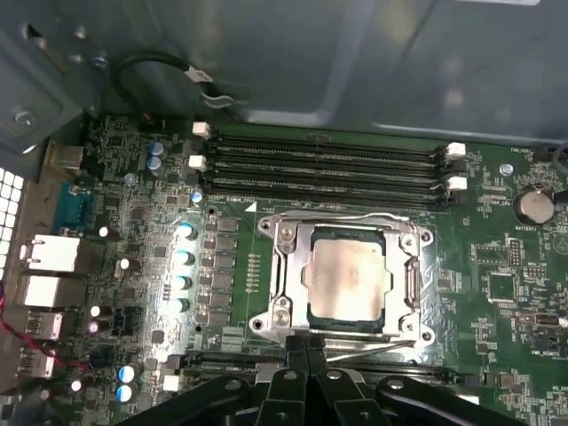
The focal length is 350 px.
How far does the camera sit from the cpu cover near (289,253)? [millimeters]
198
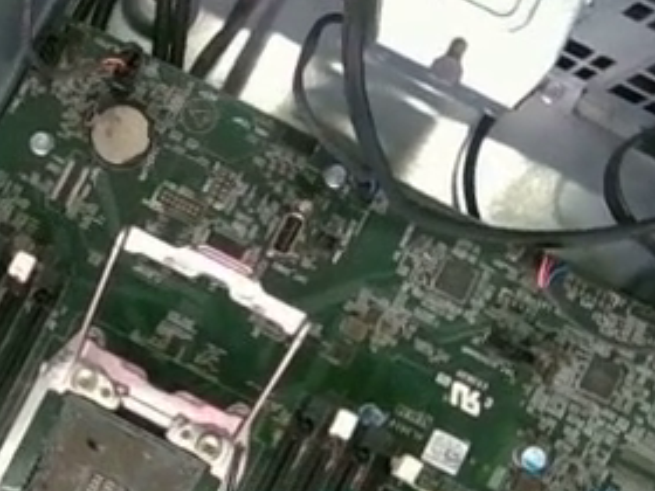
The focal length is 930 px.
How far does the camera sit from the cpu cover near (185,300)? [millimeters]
310
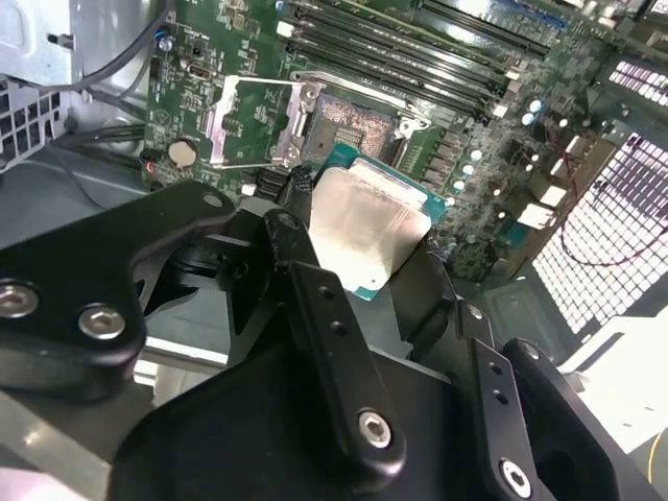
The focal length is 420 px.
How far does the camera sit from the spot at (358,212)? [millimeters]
142
